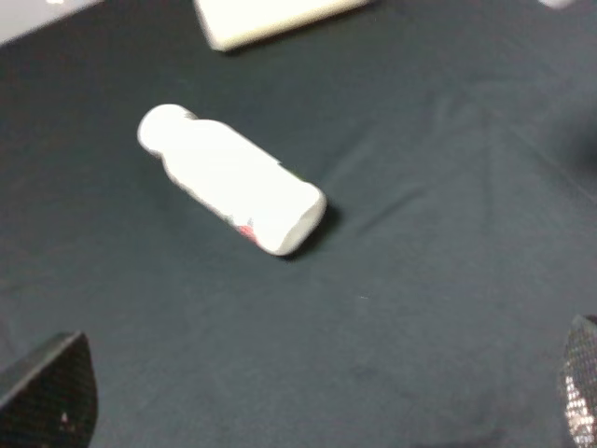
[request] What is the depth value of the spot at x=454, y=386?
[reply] 38.1 cm
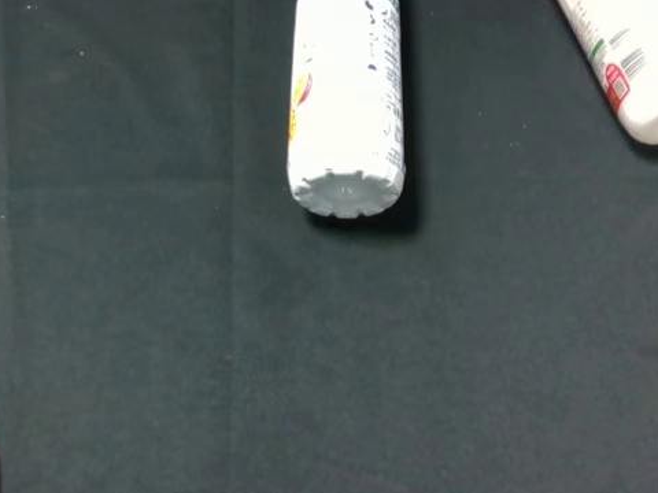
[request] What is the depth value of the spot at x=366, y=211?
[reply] 37.0 cm
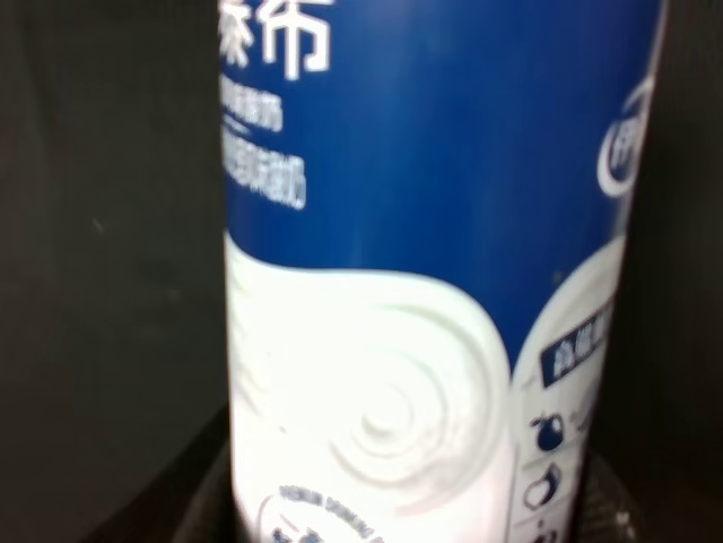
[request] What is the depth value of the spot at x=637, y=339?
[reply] 27.0 cm
